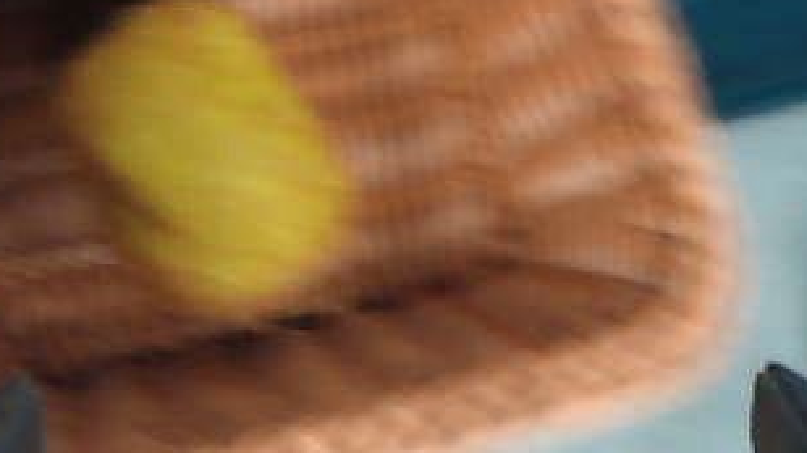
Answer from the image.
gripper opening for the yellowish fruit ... 4.7 centimeters
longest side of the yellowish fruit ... 7.0 centimeters
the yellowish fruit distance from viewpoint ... 24.6 centimeters
